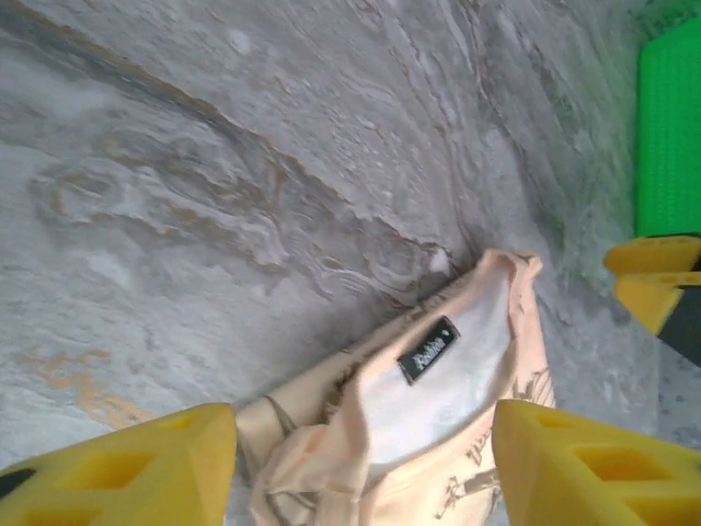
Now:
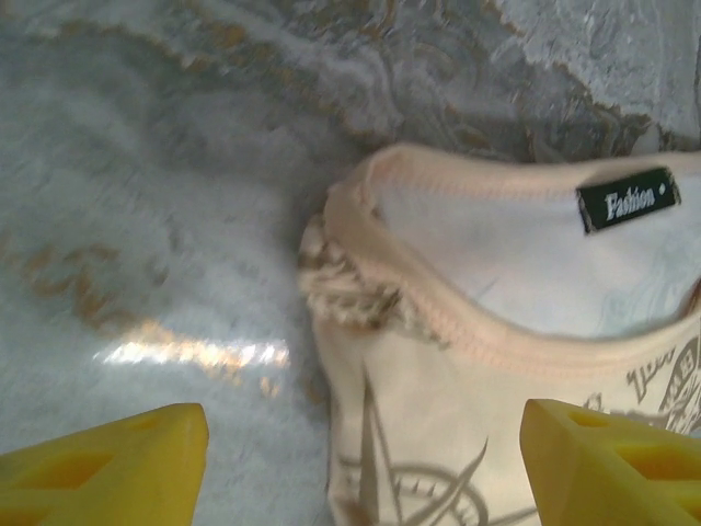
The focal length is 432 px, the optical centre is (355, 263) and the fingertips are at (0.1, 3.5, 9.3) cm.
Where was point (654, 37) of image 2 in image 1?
[427, 200]
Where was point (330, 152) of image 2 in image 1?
[247, 278]
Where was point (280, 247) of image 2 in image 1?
[218, 343]
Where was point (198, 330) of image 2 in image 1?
[162, 408]
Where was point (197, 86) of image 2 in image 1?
[167, 244]
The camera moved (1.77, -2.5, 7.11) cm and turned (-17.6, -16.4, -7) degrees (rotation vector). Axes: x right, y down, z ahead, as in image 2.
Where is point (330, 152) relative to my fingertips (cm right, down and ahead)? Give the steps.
Same point in image 1: (247, 278)
Lens distortion: small
Without the rotation = (247, 278) rotated by (17.6, 16.4, 7) degrees = (379, 137)
Parallax in x = 379 - 330 = 49 px
Pixels from centre = 379 - 355 = 24 px
Depth = (focal length · move right - pixels from centre · move ahead) / parallax = (432 · 1.77 - 24 · 7.11) / 49 = (764.64 - 170.64) / 49 = 594 / 49 = 12.1 cm
Right of the camera = (x - centre x) · depth / focal length = (330 - 355) · 12.1 / 432 = -0.7 cm
Down from the camera = (y - centre y) · depth / focal length = (152 - 263) · 12.1 / 432 = -3.1 cm
From the fingertips = (right, down, depth) - fingertips = (-0.7, -3.1, 12.1) - (0.1, 3.5, 9.3) = (-0.8, -6.6, 2.8) cm
Would closing now pinch that exact spot? no
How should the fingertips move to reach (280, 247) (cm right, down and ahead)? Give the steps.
Same point in image 1: (218, 343)
Lens distortion: small
Without the rotation = (218, 343) rotated by (17.6, 16.4, 7) degrees = (347, 199)
Parallax in x = 347 - 280 = 67 px
Pixels from centre = 347 - 355 = -8 px
Depth = (focal length · move right - pixels from centre · move ahead) / parallax = (432 · 1.77 - (-8) · 7.11) / 67 = (764.64 - (-56.88)) / 67 = 821.52 / 67 = 12.3 cm
Right of the camera = (x - centre x) · depth / focal length = (280 - 355) · 12.3 / 432 = -2.1 cm
Down from the camera = (y - centre y) · depth / focal length = (247 - 263) · 12.3 / 432 = -0.5 cm
From the fingertips = (right, down, depth) - fingertips = (-2.1, -0.5, 12.3) - (0.1, 3.5, 9.3) = (-2.2, -4.0, 3.0) cm
Would closing now pinch that exact spot? no
